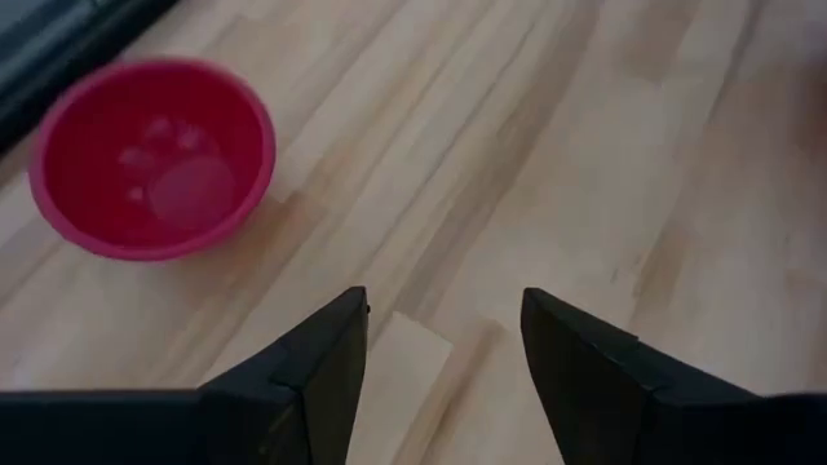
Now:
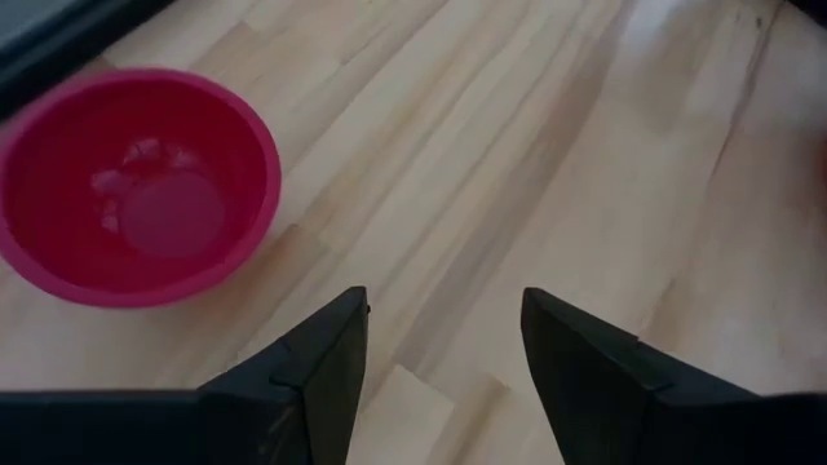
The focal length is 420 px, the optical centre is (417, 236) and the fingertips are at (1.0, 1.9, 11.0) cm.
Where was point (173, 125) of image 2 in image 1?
[185, 105]
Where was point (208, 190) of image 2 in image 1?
[217, 163]
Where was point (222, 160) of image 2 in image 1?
[227, 135]
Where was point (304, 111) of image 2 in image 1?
[300, 89]
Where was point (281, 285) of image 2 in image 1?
[287, 245]
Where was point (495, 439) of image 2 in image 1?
[493, 375]
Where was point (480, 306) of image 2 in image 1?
[473, 256]
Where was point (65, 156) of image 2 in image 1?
[94, 136]
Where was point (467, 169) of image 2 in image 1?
[452, 135]
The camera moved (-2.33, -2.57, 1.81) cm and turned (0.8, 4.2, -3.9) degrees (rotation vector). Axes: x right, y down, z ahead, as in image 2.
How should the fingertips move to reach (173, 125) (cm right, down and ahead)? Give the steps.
Same point in image 1: (185, 105)
Lens distortion: small
With the camera's turn undone = (185, 105) rotated by (-0.8, -4.2, 3.9) degrees = (154, 89)
Parallax in y = 89 - 125 = -36 px
Pixels from centre = 89 - 236 = -147 px
Depth = (focal length × move down - pixels from centre × move ahead) / parallax = (420 × (-2.57) - (-147) × 1.81) / (-36) = (-1079.4 - (-266.07)) / (-36) = -813.33 / (-36) = 22.6 cm
Right of the camera = (x - centre x) × depth / focal length = (173 - 417) × 22.6 / 420 = -13.1 cm
Down from the camera = (y - centre y) × depth / focal length = (125 - 236) × 22.6 / 420 = -6.0 cm
From the fingertips = (right, down, depth) - fingertips = (-13.1, -6.0, 22.6) - (1.0, 1.9, 11.0) = (-14.1, -7.9, 11.6) cm
Between the fingers? no
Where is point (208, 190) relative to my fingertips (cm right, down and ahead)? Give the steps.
Same point in image 1: (217, 163)
Lens distortion: small
With the camera's turn undone = (217, 163) rotated by (-0.8, -4.2, 3.9) degrees = (184, 151)
Parallax in y = 151 - 190 = -39 px
Pixels from centre = 151 - 236 = -85 px
Depth = (focal length × move down - pixels from centre × move ahead) / parallax = (420 × (-2.57) - (-85) × 1.81) / (-39) = (-1079.4 - (-153.85)) / (-39) = -925.55 / (-39) = 23.7 cm
Right of the camera = (x - centre x) × depth / focal length = (208 - 417) × 23.7 / 420 = -11.8 cm
Down from the camera = (y - centre y) × depth / focal length = (190 - 236) × 23.7 / 420 = -2.6 cm
From the fingertips = (right, down, depth) - fingertips = (-11.8, -2.6, 23.7) - (1.0, 1.9, 11.0) = (-12.8, -4.5, 12.7) cm
Between the fingers? no
